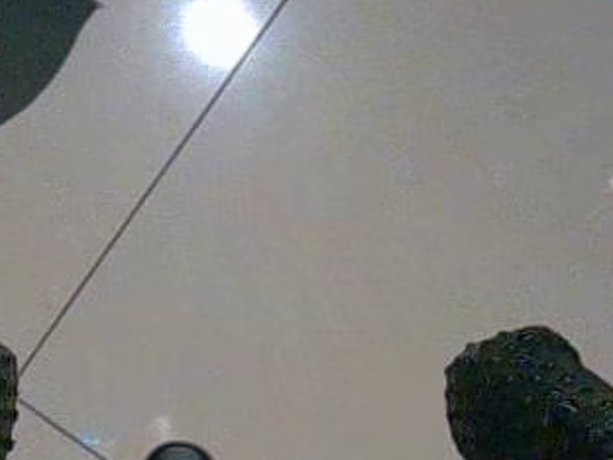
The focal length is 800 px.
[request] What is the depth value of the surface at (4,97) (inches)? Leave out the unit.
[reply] 25.6
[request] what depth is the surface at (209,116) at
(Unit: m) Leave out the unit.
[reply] 0.672
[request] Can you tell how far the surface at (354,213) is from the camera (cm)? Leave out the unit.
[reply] 67.5
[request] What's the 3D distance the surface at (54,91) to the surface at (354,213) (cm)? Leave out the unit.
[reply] 27.1
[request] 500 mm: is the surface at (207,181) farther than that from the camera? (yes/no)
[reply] yes
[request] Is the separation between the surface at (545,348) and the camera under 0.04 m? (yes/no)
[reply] no
